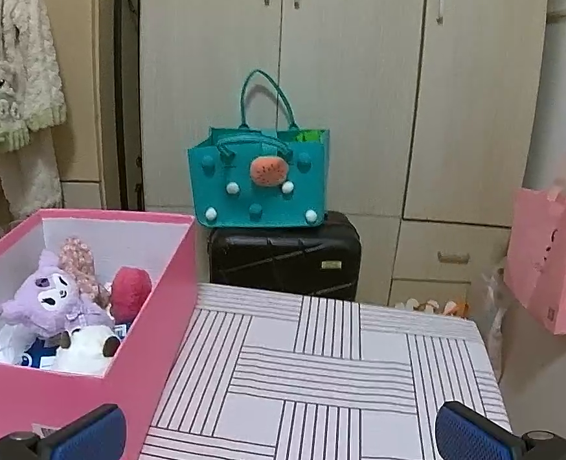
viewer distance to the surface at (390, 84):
44.9in
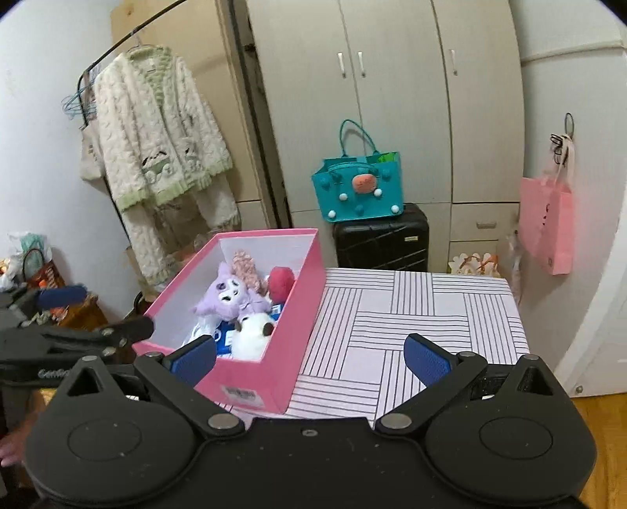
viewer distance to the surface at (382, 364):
14.2in
